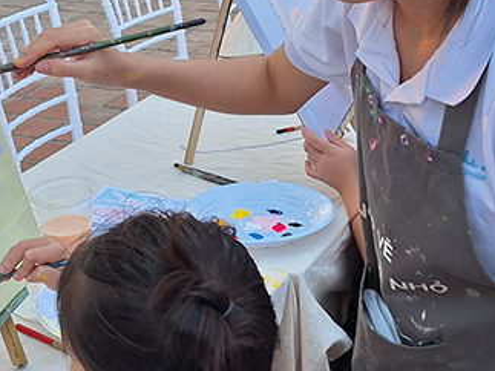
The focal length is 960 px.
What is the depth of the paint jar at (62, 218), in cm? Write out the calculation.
Edge pixels: (70, 176), (70, 251)
True size across the view ~ 17.0 cm
Apparent size = 251 - 176 = 75 px
Depth = focal length * true size / apparent size = 960 * 17.0 / 75 = 217.6 cm
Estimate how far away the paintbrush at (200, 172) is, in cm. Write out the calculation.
Edge pixels: (173, 164), (232, 184)
True size across the view ~ 14.5 cm
Apparent size = sqrt((232 - 173)**2 + (184 - 164)**2) = 62 px
Depth = focal length * true size / apparent size = 960 * 14.5 / 62 = 224.5 cm
